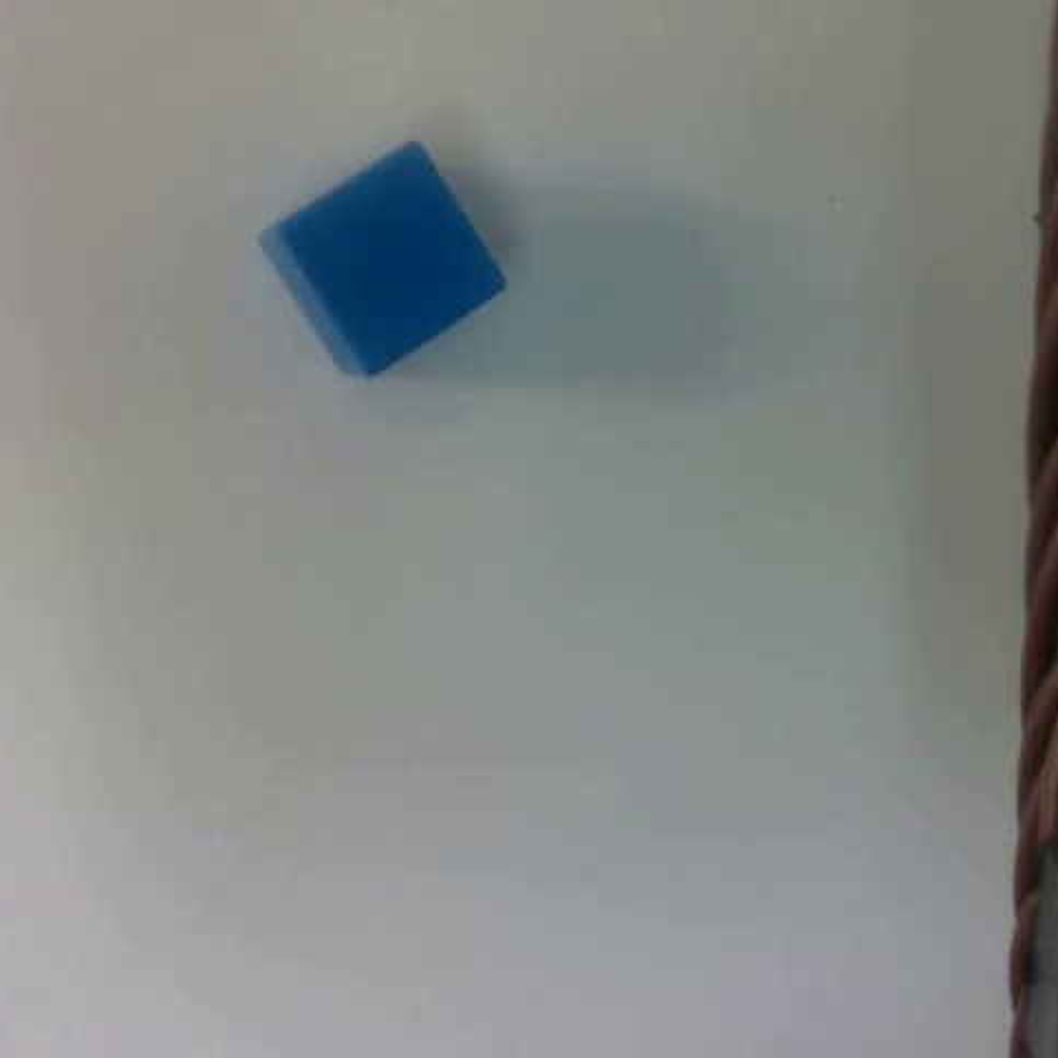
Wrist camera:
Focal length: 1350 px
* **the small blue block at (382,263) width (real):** 0.034 metres.
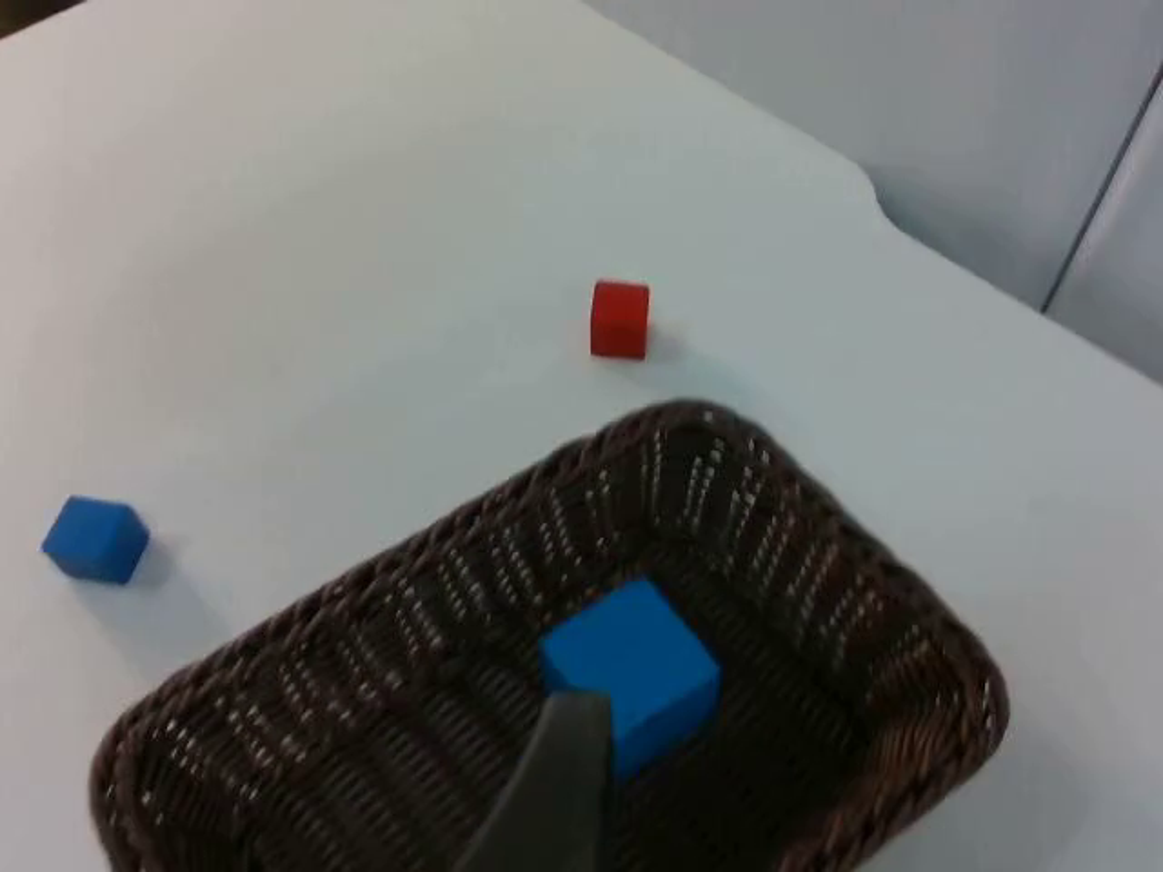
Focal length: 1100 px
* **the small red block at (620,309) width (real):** 0.028 metres.
